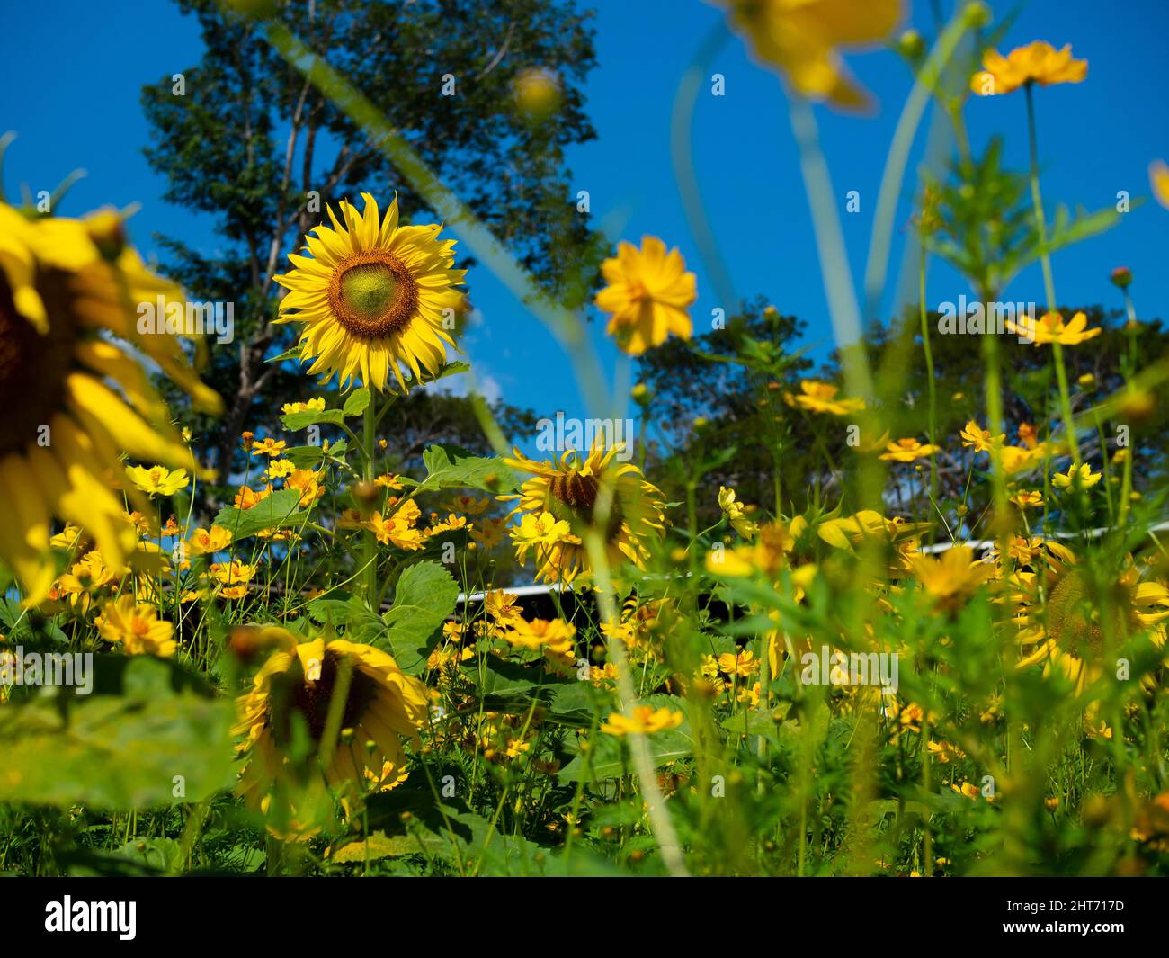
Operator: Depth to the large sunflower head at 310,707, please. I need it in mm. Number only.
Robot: 929
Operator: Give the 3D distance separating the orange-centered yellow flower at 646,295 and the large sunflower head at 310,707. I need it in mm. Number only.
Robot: 384
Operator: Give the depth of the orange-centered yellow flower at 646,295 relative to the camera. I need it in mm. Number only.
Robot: 754
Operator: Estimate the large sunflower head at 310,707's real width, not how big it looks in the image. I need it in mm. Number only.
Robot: 129
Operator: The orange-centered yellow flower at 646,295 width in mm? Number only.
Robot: 55
